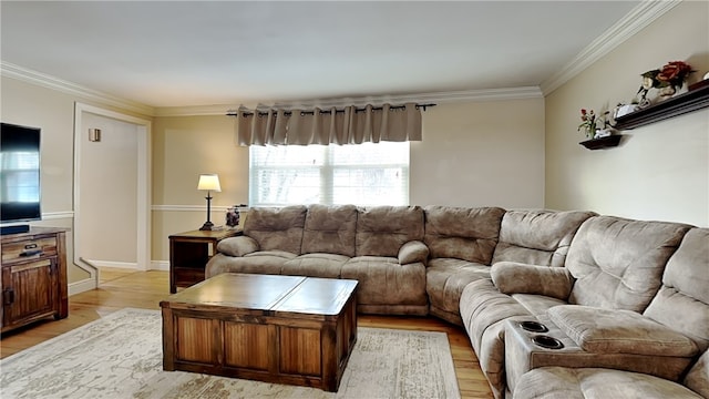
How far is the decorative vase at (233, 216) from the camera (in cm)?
452.7
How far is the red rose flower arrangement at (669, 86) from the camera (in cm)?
192.3
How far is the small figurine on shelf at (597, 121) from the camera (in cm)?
279.1
